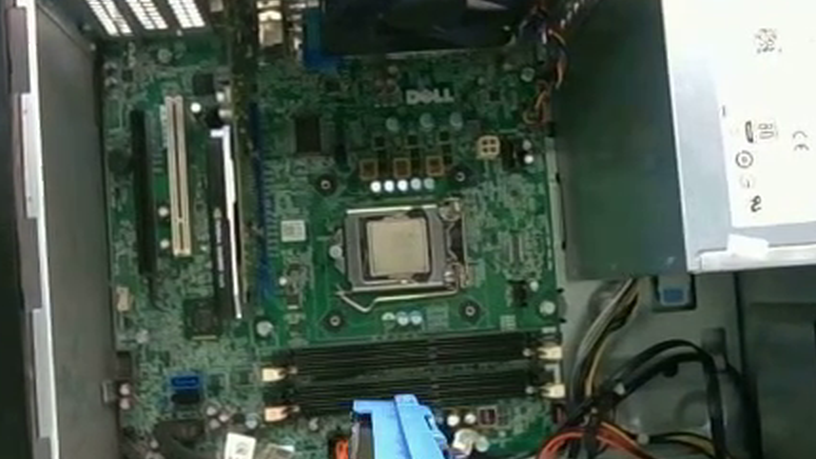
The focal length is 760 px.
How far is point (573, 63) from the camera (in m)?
0.385
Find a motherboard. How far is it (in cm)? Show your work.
Pixel: (331, 233)
Edge pixels: (112, 259), (554, 234)
Size in pixels = √((554 − 112)² + (259 − 234)²) = 443 px
Real size ≈ 24.5 cm
Distance = focal length × real size ÷ size in pixels = 760 × 24.5 ÷ 443 = 42.0 cm
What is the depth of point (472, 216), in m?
0.418
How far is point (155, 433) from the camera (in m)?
0.397
